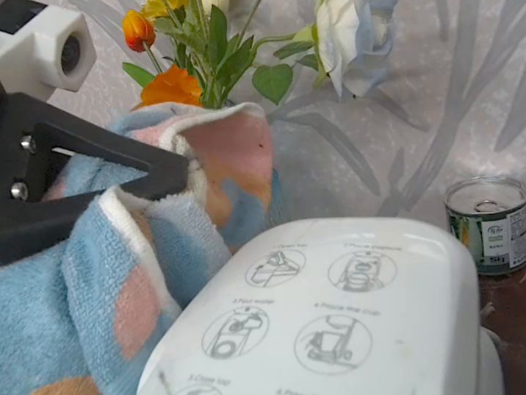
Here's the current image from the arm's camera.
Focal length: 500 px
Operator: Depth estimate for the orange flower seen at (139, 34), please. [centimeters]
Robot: 53.1 centimetres
